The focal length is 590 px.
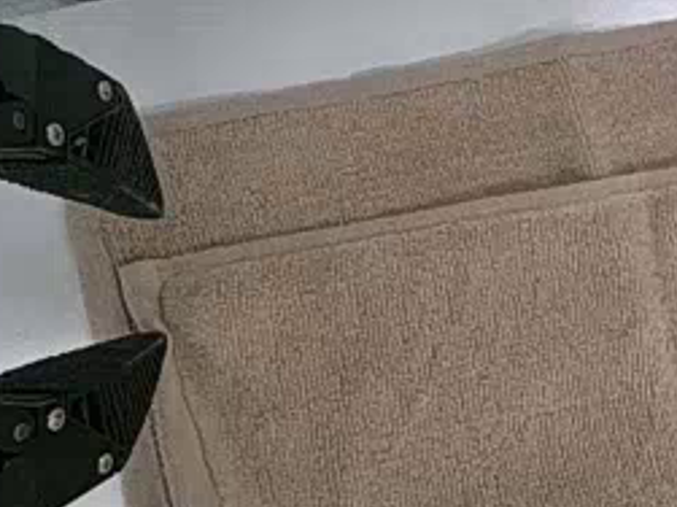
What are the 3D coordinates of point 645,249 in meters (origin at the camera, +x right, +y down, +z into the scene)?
(0.122, -0.002, 0.227)

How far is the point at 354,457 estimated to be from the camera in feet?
0.688

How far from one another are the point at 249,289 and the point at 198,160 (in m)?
0.053

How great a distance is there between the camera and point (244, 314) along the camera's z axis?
0.215m

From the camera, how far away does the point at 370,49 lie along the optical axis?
0.234 metres

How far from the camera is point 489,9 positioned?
0.240 m

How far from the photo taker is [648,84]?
0.779ft

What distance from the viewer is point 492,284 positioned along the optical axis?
0.221 metres

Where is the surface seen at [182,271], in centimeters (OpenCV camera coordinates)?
(-5.7, 0.7, 21.6)

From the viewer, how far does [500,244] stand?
223mm

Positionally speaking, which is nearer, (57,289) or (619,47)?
(57,289)

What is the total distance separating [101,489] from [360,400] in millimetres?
96

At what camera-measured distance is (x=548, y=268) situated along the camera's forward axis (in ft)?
0.733

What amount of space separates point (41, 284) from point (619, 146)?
0.228 m

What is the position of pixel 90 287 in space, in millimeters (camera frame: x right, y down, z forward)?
(-90, 12, 216)

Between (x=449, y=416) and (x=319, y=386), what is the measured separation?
0.162ft

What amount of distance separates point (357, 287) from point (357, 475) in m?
0.069

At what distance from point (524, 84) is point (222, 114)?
120 millimetres

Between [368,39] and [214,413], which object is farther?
[368,39]

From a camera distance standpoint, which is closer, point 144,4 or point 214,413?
point 214,413

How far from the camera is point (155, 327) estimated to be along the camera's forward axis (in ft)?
0.698
